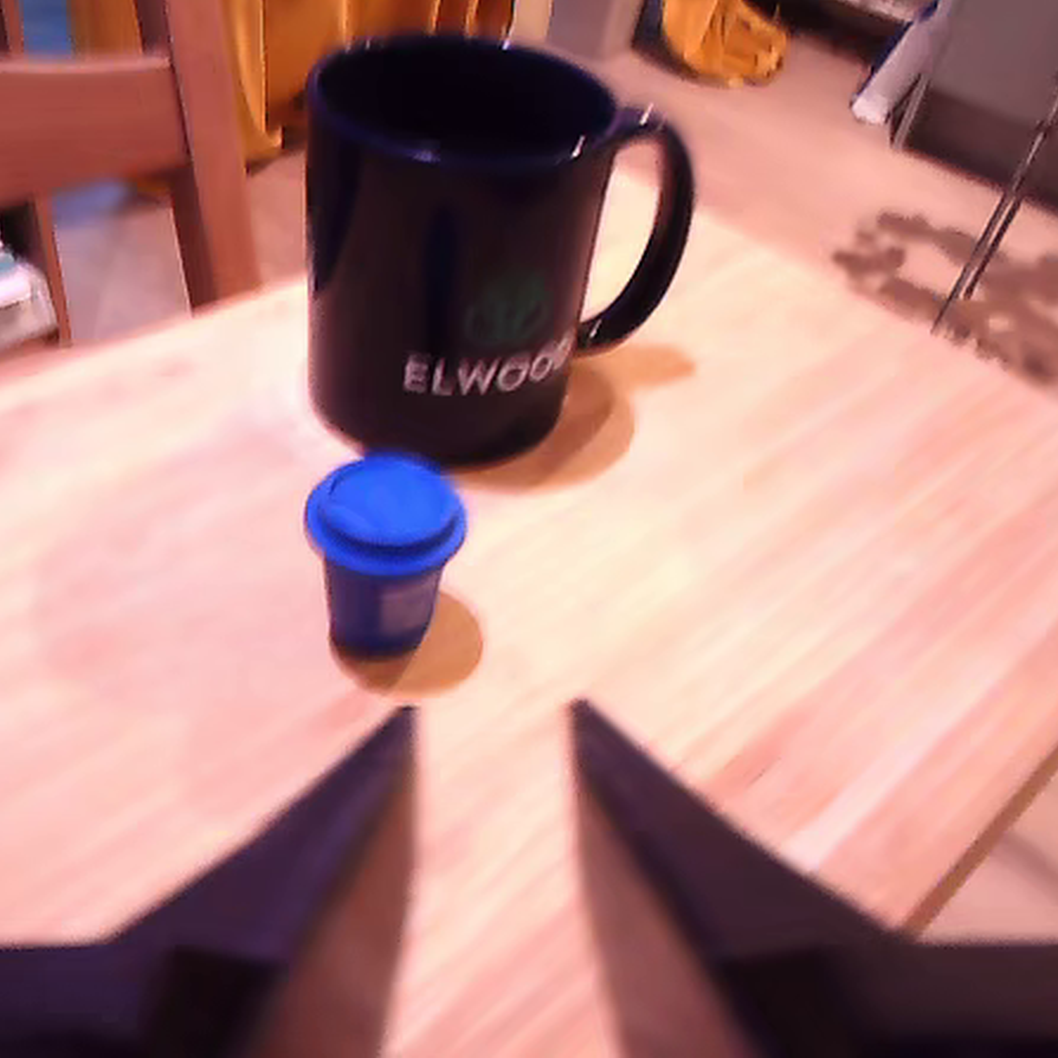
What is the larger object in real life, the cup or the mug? the mug
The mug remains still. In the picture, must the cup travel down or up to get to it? up
